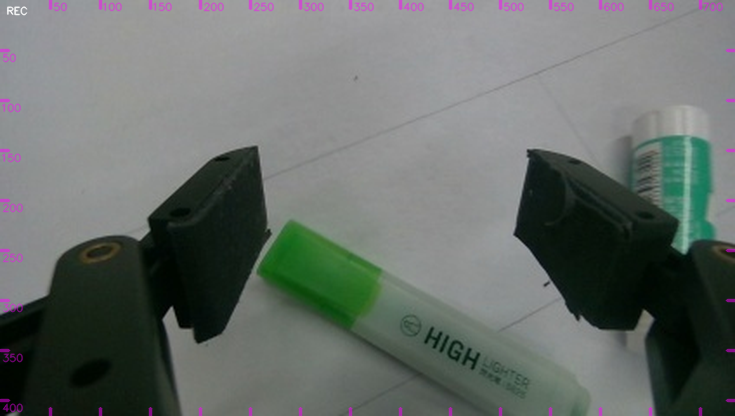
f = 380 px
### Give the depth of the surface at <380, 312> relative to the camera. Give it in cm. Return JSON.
{"value_cm": 13}

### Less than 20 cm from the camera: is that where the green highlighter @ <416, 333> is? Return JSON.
{"value": true}

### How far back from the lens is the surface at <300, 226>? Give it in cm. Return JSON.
{"value_cm": 14}

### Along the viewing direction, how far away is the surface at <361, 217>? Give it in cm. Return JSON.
{"value_cm": 15}

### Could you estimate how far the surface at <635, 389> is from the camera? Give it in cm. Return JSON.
{"value_cm": 14}

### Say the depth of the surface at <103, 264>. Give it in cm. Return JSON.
{"value_cm": 7}

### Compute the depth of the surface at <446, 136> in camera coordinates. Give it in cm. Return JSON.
{"value_cm": 17}

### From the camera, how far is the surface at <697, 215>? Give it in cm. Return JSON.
{"value_cm": 13}

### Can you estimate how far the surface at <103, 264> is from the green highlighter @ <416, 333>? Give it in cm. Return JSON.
{"value_cm": 9}

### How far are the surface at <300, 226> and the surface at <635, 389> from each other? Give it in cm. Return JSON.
{"value_cm": 14}

